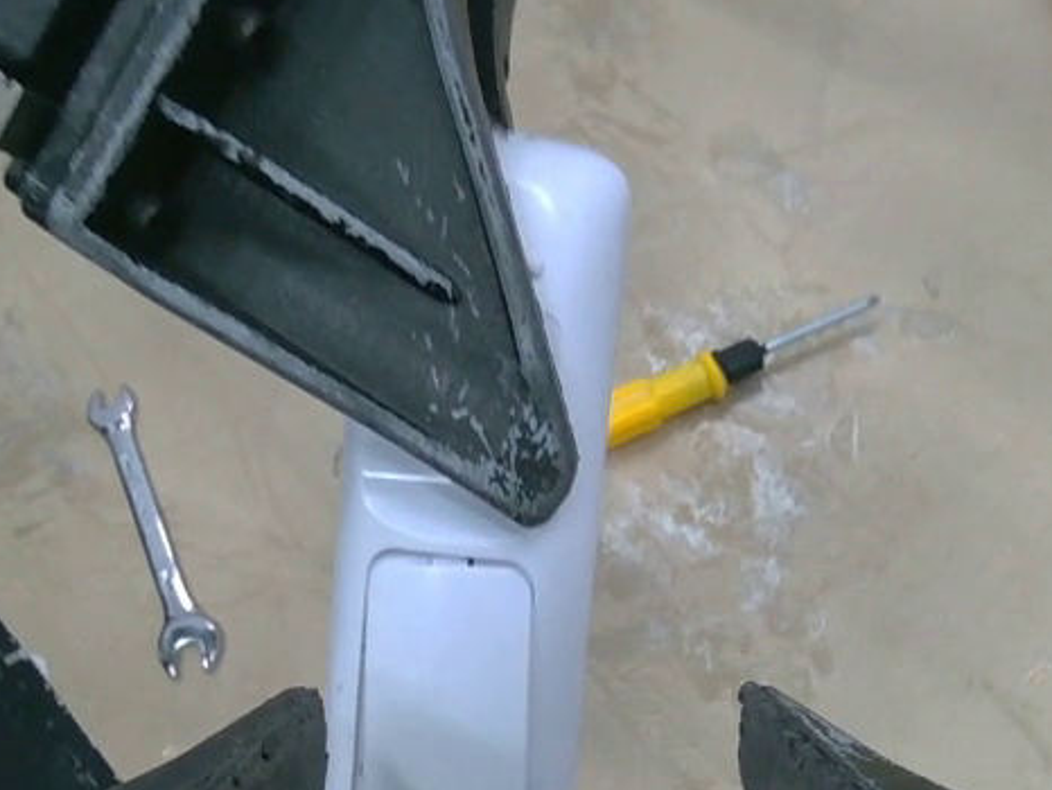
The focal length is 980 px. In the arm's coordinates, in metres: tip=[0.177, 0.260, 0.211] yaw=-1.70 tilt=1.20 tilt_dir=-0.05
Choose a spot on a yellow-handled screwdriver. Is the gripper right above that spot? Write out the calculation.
Yellow-handled screwdriver: pixel (653, 398)
Going straight down, the gripper lands at: (548, 729)
Offset right in the picture: about 0.011 m
Offset up in the picture: about 0.147 m
Picture right, in the arm's axes = (cos(yaw), sin(yaw)) = (cos(-1.70), sin(-1.70)) = (-0.129, -0.992)
Picture up, in the arm's axes = (-sin(yaw), cos(yaw)) = (0.992, -0.129)
Move = offset right * picture right + offset up * picture up = 0.011 * (-0.129, -0.992) + 0.147 * (0.992, -0.129) = (0.144, -0.030) m
Goal = tip + move = (0.177, 0.260) + (0.144, -0.030) = (0.321, 0.230) m
Distance to move = sqrt(0.144^2 + (-0.030)^2) = 0.147 m
Lined up (within 0.02 m)? 0.147 >= 0.02, so no
